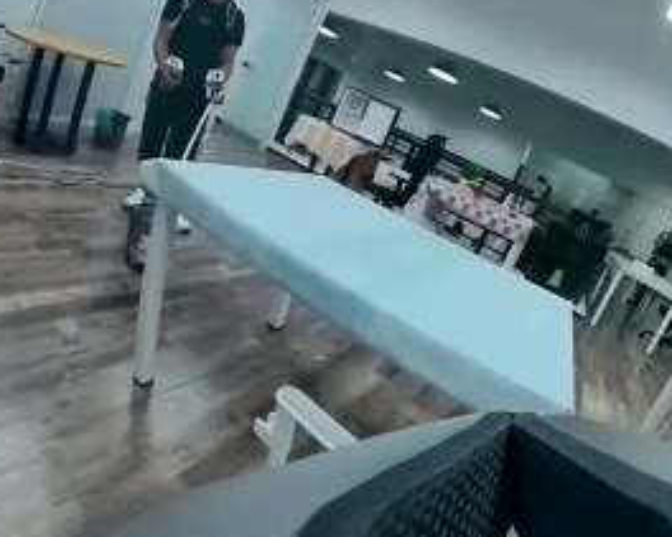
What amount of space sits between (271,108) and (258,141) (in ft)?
1.559

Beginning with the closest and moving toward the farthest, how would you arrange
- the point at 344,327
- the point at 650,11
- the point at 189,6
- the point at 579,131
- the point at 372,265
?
the point at 344,327 → the point at 372,265 → the point at 189,6 → the point at 650,11 → the point at 579,131

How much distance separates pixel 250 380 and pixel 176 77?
1702mm

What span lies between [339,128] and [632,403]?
364.4 cm

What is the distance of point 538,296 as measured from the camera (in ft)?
3.881

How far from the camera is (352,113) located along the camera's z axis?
12.588ft

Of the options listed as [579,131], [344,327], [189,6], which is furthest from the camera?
[579,131]

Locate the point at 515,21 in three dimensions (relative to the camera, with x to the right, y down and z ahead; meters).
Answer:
(1.691, -2.649, 3.272)

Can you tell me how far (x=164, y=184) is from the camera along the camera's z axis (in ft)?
3.550

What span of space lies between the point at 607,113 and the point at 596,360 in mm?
2475

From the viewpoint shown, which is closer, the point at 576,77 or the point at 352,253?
the point at 352,253

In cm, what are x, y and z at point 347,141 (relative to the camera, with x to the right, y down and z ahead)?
(6.6, -122.6, 373.8)

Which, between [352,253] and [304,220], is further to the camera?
[304,220]

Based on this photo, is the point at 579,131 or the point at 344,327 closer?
the point at 344,327

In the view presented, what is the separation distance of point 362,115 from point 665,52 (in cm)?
319.8

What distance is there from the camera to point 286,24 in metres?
4.676

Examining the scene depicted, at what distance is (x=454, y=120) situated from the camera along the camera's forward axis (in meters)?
5.345

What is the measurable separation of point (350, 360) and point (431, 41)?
146.13 inches

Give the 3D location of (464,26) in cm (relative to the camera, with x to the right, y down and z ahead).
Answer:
(122.3, -268.6, 362.0)

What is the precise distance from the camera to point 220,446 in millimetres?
1262

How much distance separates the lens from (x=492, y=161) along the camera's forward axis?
5.090 m

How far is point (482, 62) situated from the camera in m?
3.601

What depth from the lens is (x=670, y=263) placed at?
3.748 m
